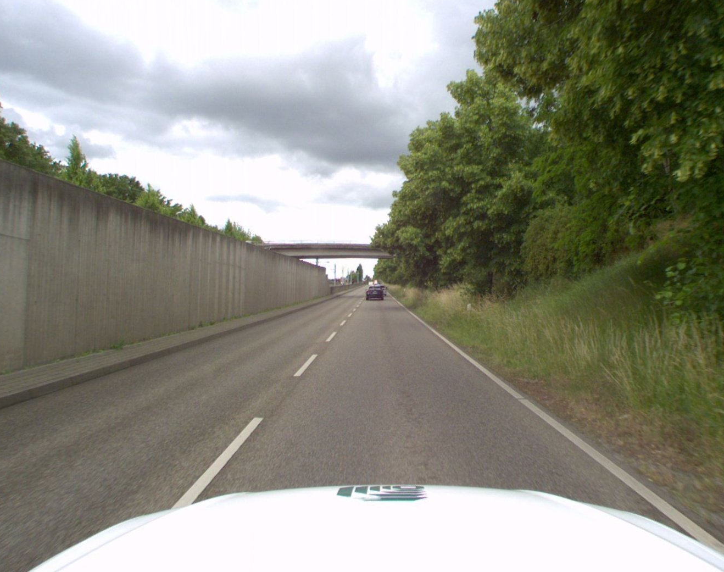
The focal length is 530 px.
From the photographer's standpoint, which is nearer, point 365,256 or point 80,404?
point 80,404

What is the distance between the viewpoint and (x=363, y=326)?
2051 centimetres

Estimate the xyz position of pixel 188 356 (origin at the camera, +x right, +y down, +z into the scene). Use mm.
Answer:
(-3923, 1567, 12164)

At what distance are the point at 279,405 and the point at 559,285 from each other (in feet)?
37.1

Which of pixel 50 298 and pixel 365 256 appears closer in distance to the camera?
pixel 50 298

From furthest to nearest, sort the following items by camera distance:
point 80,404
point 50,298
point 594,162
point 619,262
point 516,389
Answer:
point 619,262, point 594,162, point 50,298, point 516,389, point 80,404

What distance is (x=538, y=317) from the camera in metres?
13.4

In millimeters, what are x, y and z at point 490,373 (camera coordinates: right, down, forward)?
(2245, 1511, 9261)

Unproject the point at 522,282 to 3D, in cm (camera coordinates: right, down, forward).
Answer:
(630, -16, 2070)

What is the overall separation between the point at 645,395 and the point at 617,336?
2028 millimetres

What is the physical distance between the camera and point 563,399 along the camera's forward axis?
7234 mm

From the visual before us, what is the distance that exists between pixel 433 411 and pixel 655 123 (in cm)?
401

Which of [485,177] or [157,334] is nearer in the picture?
[157,334]

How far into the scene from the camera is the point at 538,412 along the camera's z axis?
645 centimetres

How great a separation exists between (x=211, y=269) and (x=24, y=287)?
10.1m

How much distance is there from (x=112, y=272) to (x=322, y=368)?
5470 mm

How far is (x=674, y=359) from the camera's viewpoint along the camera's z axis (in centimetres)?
614

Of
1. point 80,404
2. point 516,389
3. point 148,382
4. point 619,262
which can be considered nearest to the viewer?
point 80,404

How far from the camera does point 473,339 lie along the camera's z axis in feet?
48.2

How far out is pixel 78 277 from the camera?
1054 centimetres

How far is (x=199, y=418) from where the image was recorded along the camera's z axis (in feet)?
21.0

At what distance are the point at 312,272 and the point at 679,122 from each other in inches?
1748

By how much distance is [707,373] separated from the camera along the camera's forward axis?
533cm
